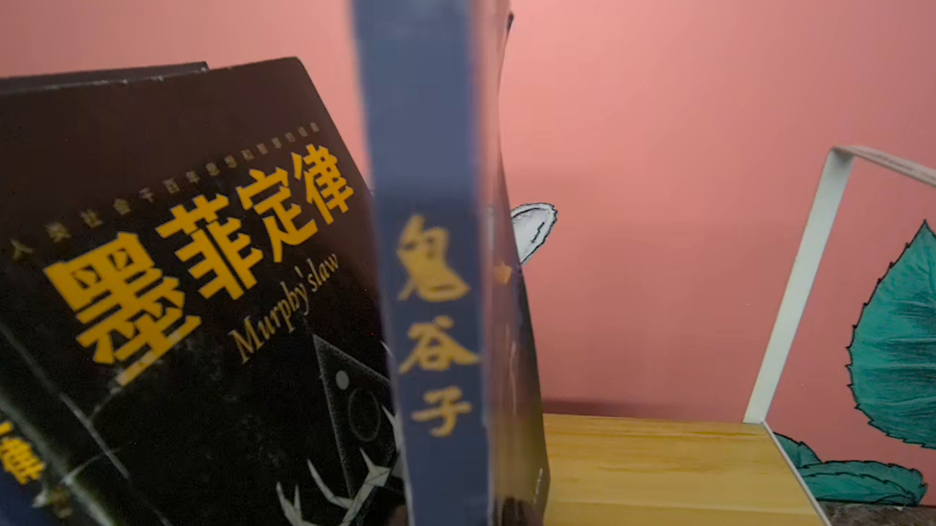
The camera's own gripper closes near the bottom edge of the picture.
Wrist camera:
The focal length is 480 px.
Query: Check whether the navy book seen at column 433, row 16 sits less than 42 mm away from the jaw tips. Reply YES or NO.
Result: NO
